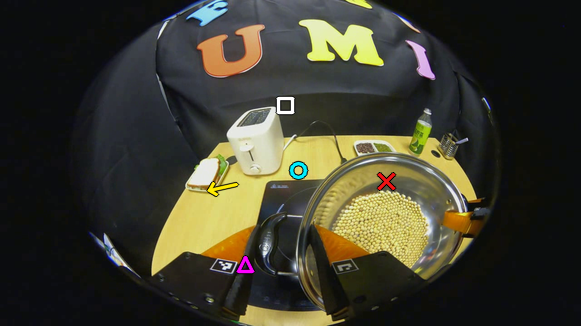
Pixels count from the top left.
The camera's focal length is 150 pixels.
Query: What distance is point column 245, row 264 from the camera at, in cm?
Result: Close to 7.1 cm.
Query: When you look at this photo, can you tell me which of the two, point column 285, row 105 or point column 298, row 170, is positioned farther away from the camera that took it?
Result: Point column 285, row 105 sits farther back.
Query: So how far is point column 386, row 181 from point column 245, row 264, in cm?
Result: Roughly 22.7 cm in a straight line.
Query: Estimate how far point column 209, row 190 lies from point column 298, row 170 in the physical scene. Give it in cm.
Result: roughly 26.5 cm
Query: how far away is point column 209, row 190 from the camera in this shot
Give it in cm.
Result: 36.0 cm, roughly.
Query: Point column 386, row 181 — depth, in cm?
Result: Estimated at 19.6 cm.
